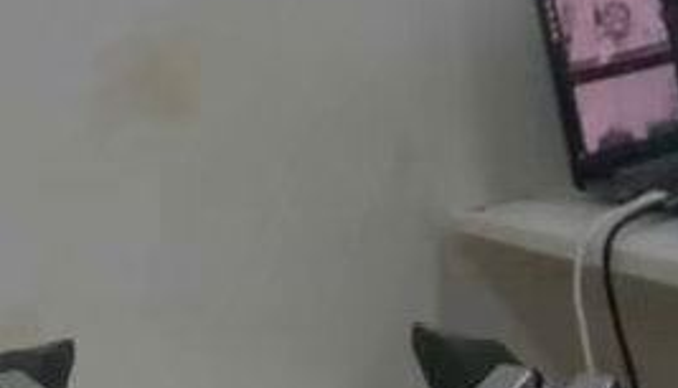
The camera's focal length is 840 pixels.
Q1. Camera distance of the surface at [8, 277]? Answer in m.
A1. About 0.618 m

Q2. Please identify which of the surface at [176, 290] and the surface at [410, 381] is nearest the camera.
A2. The surface at [176, 290]

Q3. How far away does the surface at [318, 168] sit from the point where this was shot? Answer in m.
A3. About 0.727 m

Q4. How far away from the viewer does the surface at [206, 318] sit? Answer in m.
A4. About 0.693 m

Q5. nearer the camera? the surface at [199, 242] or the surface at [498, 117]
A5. The surface at [199, 242]

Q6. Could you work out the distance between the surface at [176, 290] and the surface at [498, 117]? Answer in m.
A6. About 0.341 m

